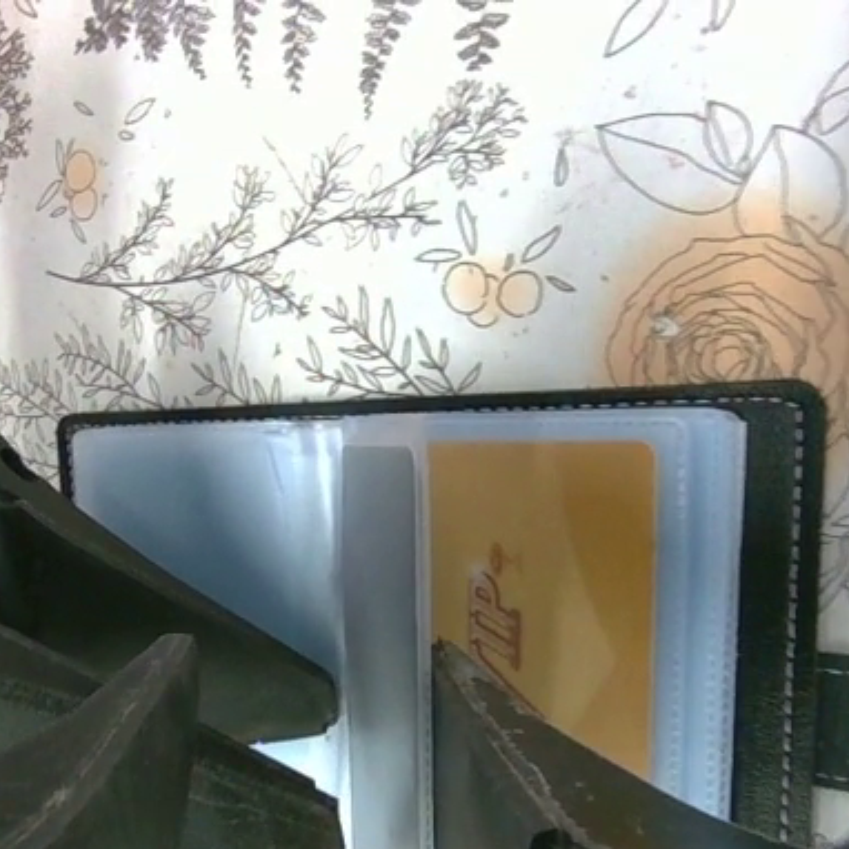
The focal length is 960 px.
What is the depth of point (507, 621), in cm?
17.5
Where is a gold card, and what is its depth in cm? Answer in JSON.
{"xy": [538, 501], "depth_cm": 17.0}
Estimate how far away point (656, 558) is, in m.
0.160
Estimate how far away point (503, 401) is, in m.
0.173
